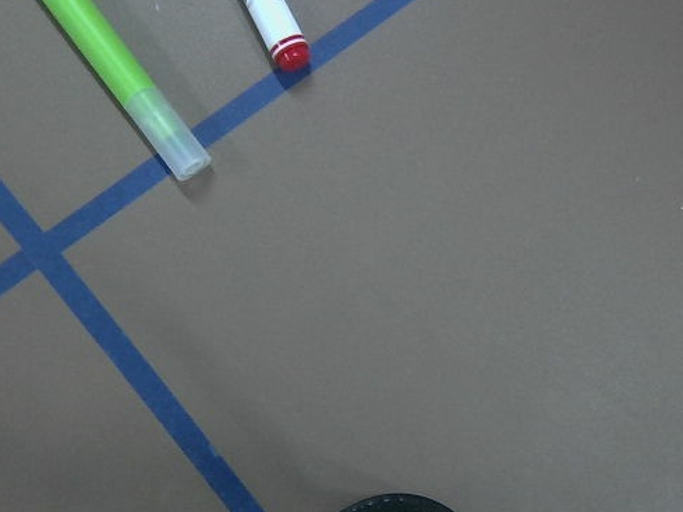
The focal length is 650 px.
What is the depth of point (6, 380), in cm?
24.4
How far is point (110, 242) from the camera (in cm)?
25.5
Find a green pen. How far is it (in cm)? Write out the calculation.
Location: (156, 110)
Endpoints: (83, 53), (113, 30)
Apparent size = √((113 - 83)² + (53 - 30)²) = 38 px
Physical size ≈ 1.5 cm
Depth = focal length · physical size / apparent size = 650 · 1.5 / 38 = 25.7 cm
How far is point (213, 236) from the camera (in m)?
0.261
